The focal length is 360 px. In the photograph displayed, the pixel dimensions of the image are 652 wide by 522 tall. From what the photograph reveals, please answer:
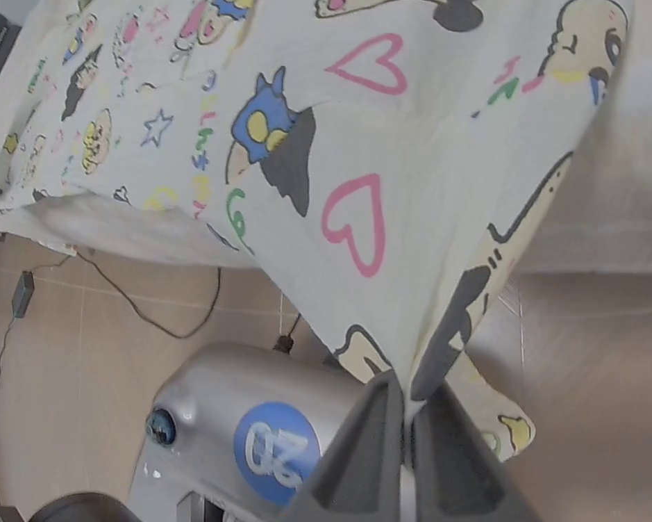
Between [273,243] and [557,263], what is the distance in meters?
0.134

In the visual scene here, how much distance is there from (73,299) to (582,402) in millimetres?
1364

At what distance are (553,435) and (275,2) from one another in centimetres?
55.6

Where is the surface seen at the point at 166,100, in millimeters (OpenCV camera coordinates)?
(-84, -77, 167)

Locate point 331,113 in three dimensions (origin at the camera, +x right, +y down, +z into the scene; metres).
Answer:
(0.001, -0.045, 0.106)

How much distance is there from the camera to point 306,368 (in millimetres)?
377

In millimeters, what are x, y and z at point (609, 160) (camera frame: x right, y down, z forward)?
(91, -29, 90)

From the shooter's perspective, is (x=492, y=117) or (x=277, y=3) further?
(x=277, y=3)

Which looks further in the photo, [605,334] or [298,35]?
[605,334]

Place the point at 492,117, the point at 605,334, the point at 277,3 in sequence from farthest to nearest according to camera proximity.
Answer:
the point at 605,334 > the point at 277,3 > the point at 492,117

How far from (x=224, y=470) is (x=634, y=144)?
42.0cm

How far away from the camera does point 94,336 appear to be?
1009mm

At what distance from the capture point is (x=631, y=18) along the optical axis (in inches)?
2.61

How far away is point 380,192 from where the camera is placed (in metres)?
0.093

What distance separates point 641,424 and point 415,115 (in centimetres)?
53.7

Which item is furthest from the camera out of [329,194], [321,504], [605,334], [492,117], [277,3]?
[605,334]

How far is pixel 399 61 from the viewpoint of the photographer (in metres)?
0.094

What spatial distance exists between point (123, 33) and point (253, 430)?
1.152ft

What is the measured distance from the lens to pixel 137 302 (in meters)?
0.905

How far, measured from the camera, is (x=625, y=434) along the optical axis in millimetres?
363

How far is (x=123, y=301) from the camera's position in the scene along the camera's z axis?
37.12 inches

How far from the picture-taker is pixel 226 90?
13.9 cm

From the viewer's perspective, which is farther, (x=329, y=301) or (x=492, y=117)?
(x=329, y=301)
